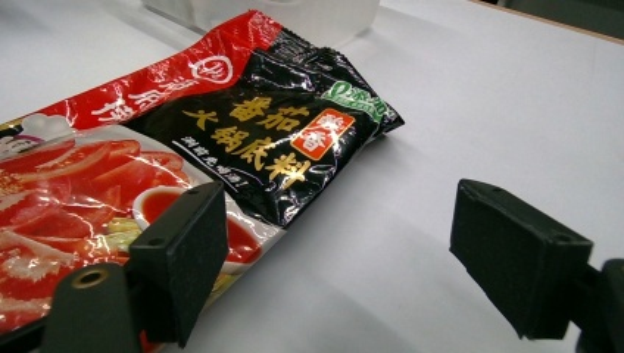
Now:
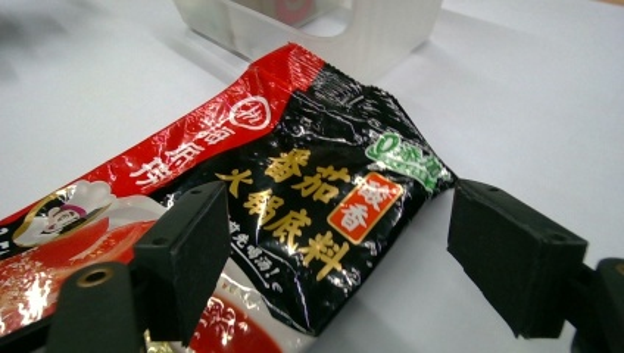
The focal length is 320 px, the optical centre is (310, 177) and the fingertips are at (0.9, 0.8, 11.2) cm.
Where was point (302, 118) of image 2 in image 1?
[263, 70]
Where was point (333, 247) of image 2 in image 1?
[296, 164]
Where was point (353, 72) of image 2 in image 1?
[308, 38]
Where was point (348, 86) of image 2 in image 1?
[304, 47]
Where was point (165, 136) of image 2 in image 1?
[128, 82]
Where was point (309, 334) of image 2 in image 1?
[280, 227]
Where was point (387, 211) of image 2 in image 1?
[343, 134]
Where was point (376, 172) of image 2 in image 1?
[331, 108]
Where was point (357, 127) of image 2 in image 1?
[314, 78]
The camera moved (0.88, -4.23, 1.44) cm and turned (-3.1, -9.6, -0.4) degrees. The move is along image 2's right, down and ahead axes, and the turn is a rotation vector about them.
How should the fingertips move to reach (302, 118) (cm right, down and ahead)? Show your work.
Match in image 1: (263, 70)
Lens distortion: small
Without the rotation = (263, 70) rotated by (3.1, 9.6, 0.4) degrees = (317, 51)
Parallax in y = 51 - 118 = -67 px
Pixels from centre = 51 - 177 = -126 px
Depth = (focal length * move down - pixels from centre * move ahead) / parallax = (320 * (-4.23) - (-126) * 1.44) / (-67) = (-1353.6 - (-181.44)) / (-67) = -1172.16 / (-67) = 17.5 cm
Right of the camera = (x - centre x) * depth / focal length = (302 - 310) * 17.5 / 320 = -0.4 cm
Down from the camera = (y - centre y) * depth / focal length = (118 - 177) * 17.5 / 320 = -3.2 cm
From the fingertips = (right, down, depth) - fingertips = (-0.4, -3.2, 17.5) - (0.9, 0.8, 11.2) = (-1.3, -4.0, 6.3) cm
If I closed now, would that point be between the fingertips? no
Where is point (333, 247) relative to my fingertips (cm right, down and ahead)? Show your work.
Match in image 1: (296, 164)
Lens distortion: small
Without the rotation = (296, 164) rotated by (3.1, 9.6, 0.4) degrees = (350, 147)
Parallax in y = 147 - 247 = -100 px
Pixels from centre = 147 - 177 = -30 px
Depth = (focal length * move down - pixels from centre * move ahead) / parallax = (320 * (-4.23) - (-30) * 1.44) / (-100) = (-1353.6 - (-43.2)) / (-100) = -1310.4 / (-100) = 13.1 cm
Right of the camera = (x - centre x) * depth / focal length = (333 - 310) * 13.1 / 320 = 0.9 cm
Down from the camera = (y - centre y) * depth / focal length = (247 - 177) * 13.1 / 320 = 2.9 cm
From the fingertips = (right, down, depth) - fingertips = (0.9, 2.9, 13.1) - (0.9, 0.8, 11.2) = (0.0, 2.1, 1.9) cm
If I closed now, would that point be between the fingertips? no
